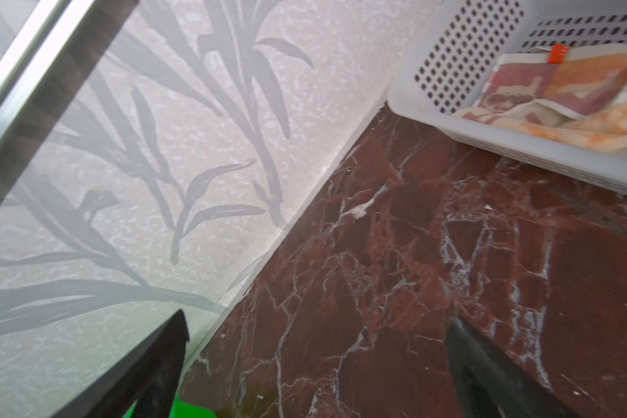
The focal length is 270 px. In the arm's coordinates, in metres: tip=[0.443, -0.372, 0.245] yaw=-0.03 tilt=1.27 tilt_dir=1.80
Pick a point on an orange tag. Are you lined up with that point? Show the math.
Orange tag: pixel (559, 50)
Spot straight below the gripper: (483, 385)
Gap right in the image ≈ 0.193 m
Gap up in the image ≈ 0.271 m
Image right, in the arm's axes = (cos(yaw), sin(yaw)) = (cos(-0.03), sin(-0.03)) = (1.000, -0.030)
Image up, in the arm's axes = (-sin(yaw), cos(yaw)) = (0.030, 1.000)
Move = gap right × image right + gap up × image up = 0.193 × (1.000, -0.030) + 0.271 × (0.030, 1.000) = (0.201, 0.265) m
New position = tip + move = (0.443, -0.372) + (0.201, 0.265) = (0.644, -0.107) m
Distance to move = √(0.201² + 0.265²) = 0.333 m
Lined up (within 0.02 m)? 0.333 ≥ 0.02, so no
